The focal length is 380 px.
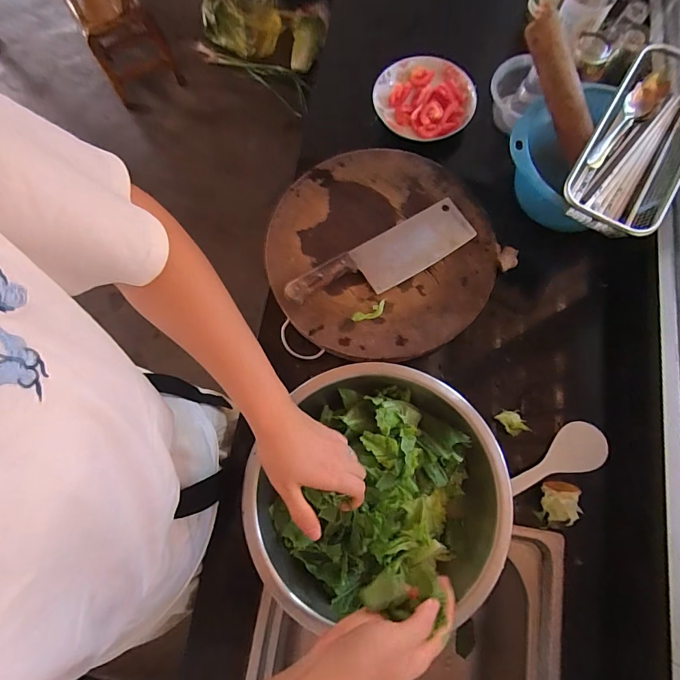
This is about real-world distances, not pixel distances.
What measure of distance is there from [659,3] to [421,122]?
43.6 centimetres

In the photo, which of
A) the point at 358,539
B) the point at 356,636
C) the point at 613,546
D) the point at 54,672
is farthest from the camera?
the point at 613,546

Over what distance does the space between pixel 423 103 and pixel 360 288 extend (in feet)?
1.230

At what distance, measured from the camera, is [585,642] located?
1.943 feet

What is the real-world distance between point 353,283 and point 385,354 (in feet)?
0.388

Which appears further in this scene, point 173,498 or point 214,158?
point 214,158

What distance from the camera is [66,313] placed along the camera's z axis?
0.802 ft

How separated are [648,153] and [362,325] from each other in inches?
18.19

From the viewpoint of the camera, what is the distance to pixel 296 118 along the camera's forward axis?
63.52 inches

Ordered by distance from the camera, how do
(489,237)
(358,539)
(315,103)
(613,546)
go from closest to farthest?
1. (358,539)
2. (489,237)
3. (613,546)
4. (315,103)

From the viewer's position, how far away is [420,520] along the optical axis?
0.491m

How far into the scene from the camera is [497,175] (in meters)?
0.785

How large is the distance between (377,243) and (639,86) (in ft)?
1.421

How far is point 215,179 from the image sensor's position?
1.732 meters

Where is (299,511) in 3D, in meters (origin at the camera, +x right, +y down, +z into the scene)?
(-0.039, 0.166, 0.374)

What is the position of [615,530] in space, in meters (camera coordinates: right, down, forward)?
(0.475, 0.330, 0.665)

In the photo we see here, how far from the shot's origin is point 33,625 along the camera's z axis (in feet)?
0.719

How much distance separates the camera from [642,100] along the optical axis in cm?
54.4

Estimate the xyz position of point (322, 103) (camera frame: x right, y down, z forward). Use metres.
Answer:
(-0.072, -0.968, 1.578)

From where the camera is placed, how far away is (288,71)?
63.49 inches

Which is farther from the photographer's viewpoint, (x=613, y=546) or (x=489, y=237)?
(x=613, y=546)

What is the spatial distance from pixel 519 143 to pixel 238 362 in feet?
1.678

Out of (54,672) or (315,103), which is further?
(315,103)
